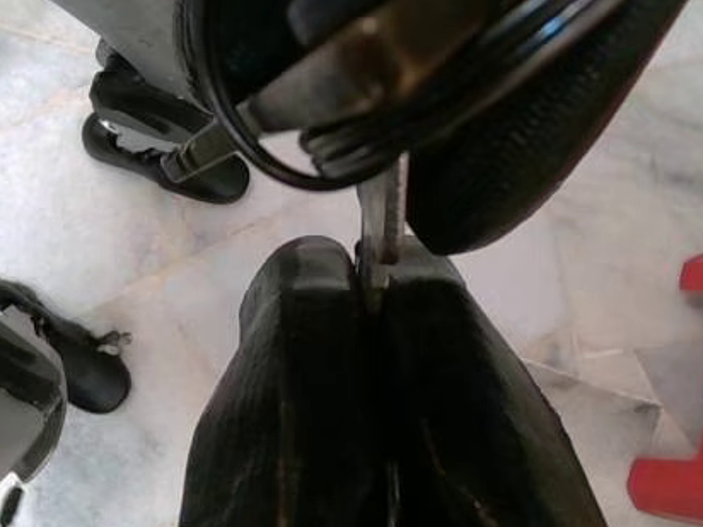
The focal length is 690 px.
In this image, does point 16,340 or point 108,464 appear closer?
point 16,340

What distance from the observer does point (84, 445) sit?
69.7 cm

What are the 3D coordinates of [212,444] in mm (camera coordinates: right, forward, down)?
(-13, 62, 16)

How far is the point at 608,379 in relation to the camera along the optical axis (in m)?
0.854

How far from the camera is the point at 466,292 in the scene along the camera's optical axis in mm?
77

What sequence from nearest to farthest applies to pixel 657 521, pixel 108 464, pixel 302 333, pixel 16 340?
pixel 302 333, pixel 16 340, pixel 108 464, pixel 657 521

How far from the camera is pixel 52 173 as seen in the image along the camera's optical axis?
2.336 feet

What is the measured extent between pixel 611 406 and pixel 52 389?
0.682 m

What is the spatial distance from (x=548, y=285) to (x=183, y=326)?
0.440m

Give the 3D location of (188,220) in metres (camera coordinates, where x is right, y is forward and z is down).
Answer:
(-0.178, 0.753, -0.047)

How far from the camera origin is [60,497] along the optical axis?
68.5cm

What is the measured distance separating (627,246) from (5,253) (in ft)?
2.387

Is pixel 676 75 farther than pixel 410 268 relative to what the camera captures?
Yes

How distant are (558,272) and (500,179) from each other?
2.711 feet

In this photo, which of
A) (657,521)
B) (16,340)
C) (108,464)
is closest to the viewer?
(16,340)

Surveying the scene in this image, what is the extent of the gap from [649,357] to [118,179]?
66.8 cm

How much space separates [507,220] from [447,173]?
0.010 meters

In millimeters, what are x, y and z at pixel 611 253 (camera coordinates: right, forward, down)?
(329, 880, -13)

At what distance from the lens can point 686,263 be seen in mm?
893

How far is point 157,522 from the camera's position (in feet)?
2.302

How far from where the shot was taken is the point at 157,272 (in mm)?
735

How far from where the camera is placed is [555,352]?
0.844 metres

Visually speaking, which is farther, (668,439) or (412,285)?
(668,439)
